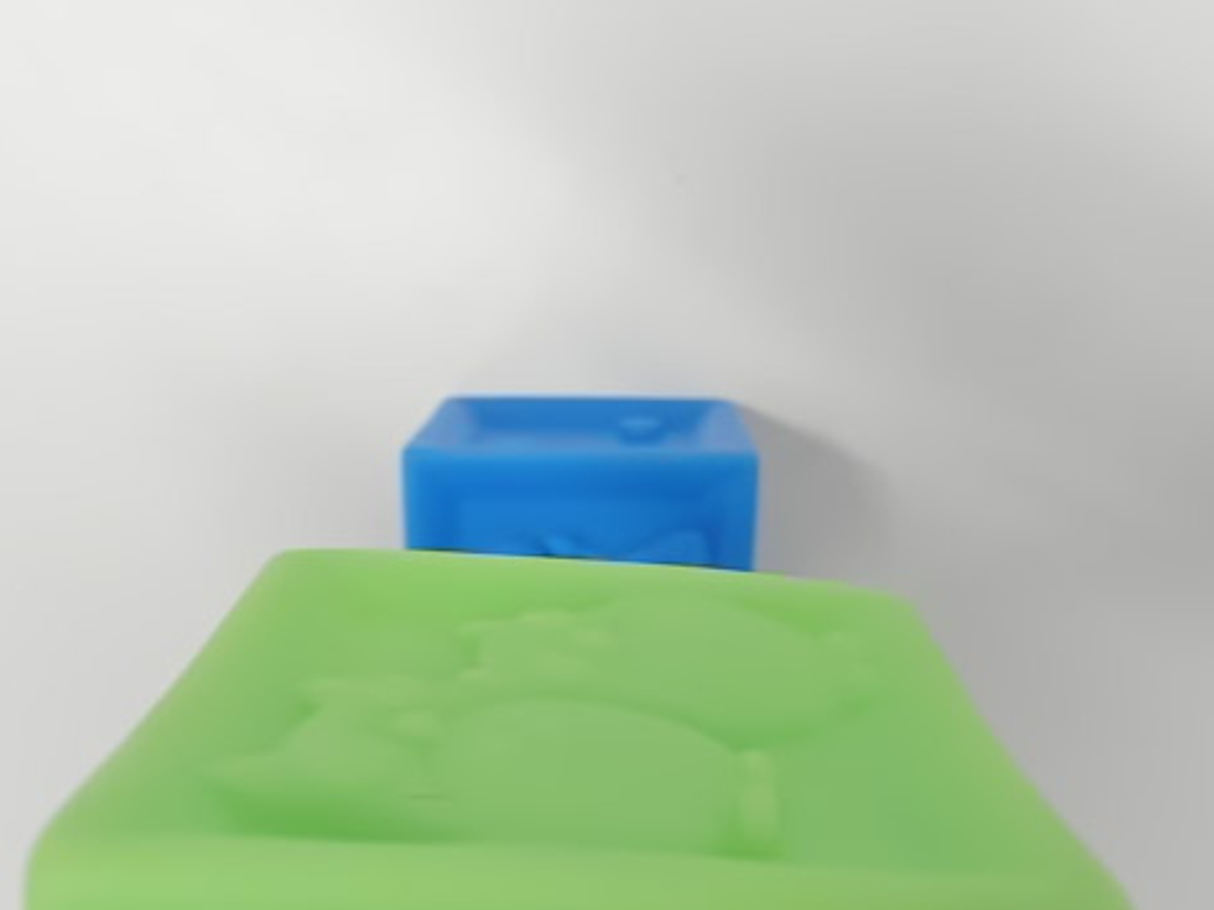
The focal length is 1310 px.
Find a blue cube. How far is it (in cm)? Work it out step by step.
Pixel: (510, 474)
Opposite edges: (403, 467), (753, 486)
Apparent size = √((753 - 403)² + (486 - 467)²) = 351 px
Actual size ≈ 5.2 cm
Depth = focal length · actual size / apparent size = 1310 · 5.2 / 351 = 19.4 cm
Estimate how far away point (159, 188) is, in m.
0.23
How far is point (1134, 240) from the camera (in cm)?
23.4
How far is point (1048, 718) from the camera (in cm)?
25.9
